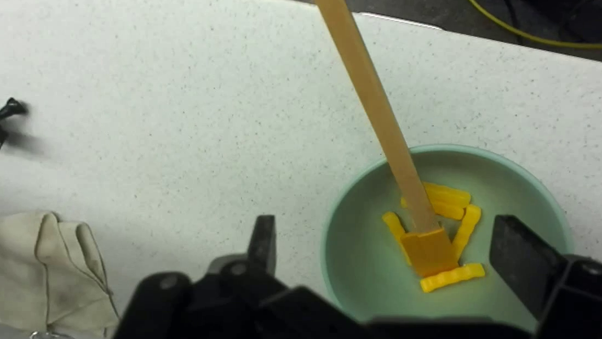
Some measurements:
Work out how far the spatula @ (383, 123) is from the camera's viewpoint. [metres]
Maybe 0.228 metres.
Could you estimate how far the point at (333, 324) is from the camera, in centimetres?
Maybe 8.6 centimetres.
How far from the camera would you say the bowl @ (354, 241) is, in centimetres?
31.8 centimetres or so.
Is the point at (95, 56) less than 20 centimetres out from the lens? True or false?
False.
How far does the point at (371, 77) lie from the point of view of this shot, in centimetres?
The point at (371, 77) sits about 20.7 centimetres away.
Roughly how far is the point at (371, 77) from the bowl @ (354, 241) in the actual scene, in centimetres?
Straight line: 15.3 centimetres.
